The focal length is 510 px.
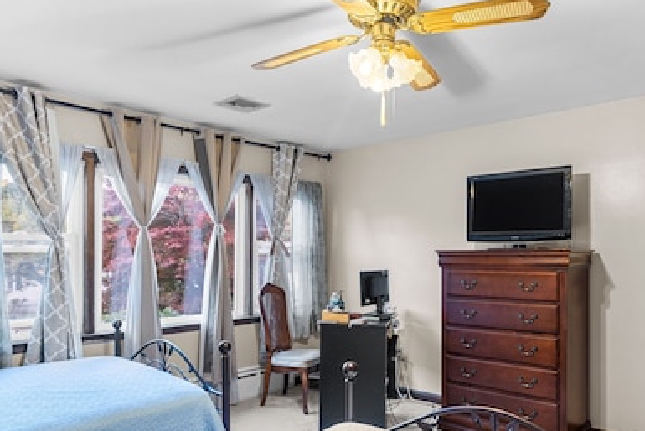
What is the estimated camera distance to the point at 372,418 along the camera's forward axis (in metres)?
3.53

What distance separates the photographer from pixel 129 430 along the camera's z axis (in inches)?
89.9

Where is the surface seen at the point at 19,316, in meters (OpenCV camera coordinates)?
(-1.98, 0.68, 3.54)

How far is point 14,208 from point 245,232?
1.86 m

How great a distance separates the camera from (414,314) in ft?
15.0

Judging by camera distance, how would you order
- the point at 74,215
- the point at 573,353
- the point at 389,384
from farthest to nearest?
the point at 389,384
the point at 74,215
the point at 573,353

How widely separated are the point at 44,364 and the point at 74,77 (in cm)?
175

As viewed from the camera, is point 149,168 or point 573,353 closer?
point 573,353

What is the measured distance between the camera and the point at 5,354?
3246mm

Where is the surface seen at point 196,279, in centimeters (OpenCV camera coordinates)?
(-107, 56, 450)

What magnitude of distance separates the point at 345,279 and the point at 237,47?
2981 mm

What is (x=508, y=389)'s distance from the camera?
3.36 m

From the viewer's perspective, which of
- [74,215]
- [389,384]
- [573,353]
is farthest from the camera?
[389,384]

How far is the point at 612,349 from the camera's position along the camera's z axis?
134 inches

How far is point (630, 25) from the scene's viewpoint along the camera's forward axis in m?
2.32

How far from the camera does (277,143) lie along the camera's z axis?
4.97m

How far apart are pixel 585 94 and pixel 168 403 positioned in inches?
125

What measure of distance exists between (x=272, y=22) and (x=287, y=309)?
9.78 feet

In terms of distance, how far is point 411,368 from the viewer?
4.55 metres

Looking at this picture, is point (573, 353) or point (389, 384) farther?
point (389, 384)

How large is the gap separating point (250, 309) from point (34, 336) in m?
1.84

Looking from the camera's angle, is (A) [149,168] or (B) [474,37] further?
(A) [149,168]

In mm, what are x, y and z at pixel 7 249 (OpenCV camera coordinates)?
(-2012, 230, 3500)
